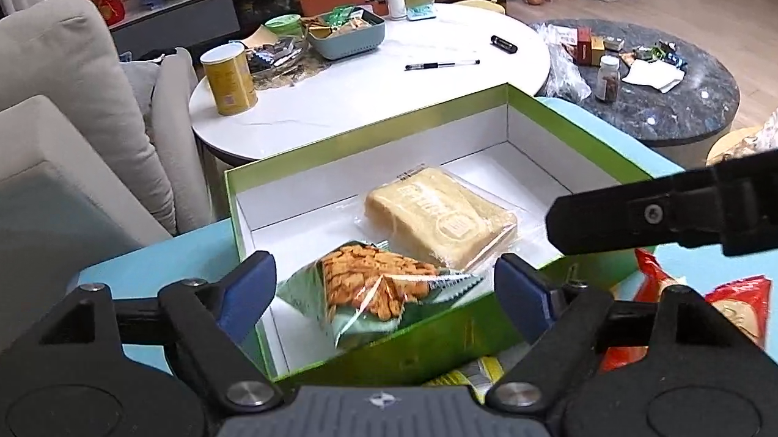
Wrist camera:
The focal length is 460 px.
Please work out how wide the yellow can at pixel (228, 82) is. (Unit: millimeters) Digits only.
78
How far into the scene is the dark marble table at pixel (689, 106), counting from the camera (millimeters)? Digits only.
782
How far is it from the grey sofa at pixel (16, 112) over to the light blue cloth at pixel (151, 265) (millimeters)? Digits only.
184
